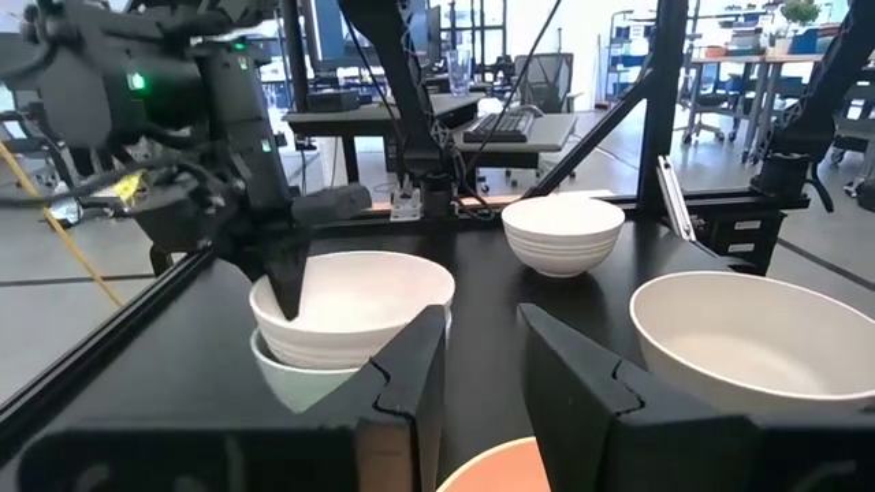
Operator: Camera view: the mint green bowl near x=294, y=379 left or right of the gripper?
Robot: left
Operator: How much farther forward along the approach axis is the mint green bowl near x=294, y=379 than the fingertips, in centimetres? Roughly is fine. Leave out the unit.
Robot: 14
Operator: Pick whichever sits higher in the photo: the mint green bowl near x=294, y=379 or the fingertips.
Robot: the fingertips
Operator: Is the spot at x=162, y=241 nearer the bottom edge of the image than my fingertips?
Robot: no
